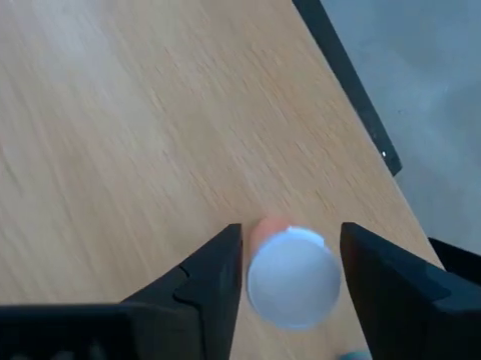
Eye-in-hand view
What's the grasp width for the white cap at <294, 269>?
Best guess: 2.6 cm.
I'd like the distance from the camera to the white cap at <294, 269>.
About 9.0 cm from the camera.
